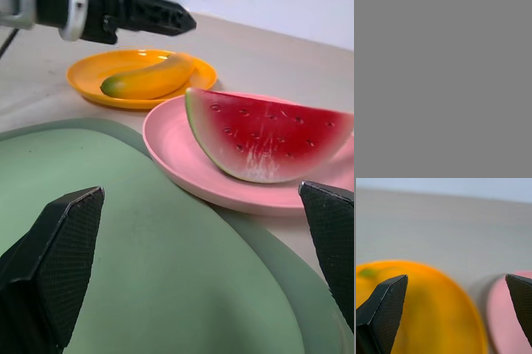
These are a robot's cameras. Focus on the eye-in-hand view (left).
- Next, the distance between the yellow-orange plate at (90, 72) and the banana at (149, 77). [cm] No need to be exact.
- Estimated: 12 cm.
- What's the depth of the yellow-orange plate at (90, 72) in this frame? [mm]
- Estimated at 419 mm.
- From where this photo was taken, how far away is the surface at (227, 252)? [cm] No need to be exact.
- 19 cm from the camera.
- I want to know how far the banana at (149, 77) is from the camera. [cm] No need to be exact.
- Roughly 35 cm from the viewpoint.
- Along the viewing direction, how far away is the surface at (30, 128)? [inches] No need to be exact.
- Around 12 in.
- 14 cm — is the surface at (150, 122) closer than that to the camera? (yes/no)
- no
